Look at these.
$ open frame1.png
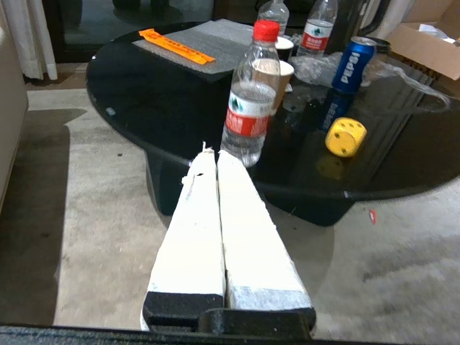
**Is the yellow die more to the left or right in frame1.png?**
right

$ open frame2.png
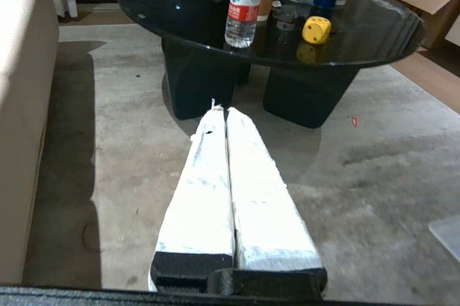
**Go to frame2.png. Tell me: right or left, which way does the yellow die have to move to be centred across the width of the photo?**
left

